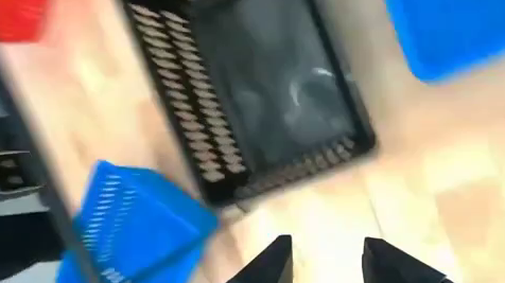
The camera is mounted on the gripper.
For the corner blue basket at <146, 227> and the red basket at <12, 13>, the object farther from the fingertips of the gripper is the red basket.
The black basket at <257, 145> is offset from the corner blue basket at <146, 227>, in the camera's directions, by 0.120 meters to the right, 0.074 meters up and 0.068 meters back.
